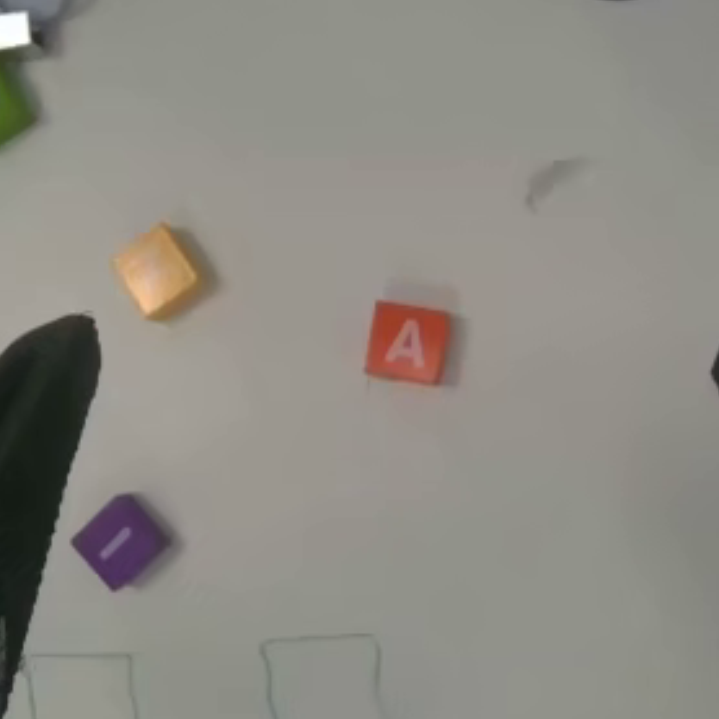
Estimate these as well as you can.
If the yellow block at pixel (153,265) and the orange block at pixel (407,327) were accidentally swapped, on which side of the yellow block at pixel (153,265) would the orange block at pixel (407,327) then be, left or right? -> Left
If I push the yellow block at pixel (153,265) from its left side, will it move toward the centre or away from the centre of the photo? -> Toward the centre
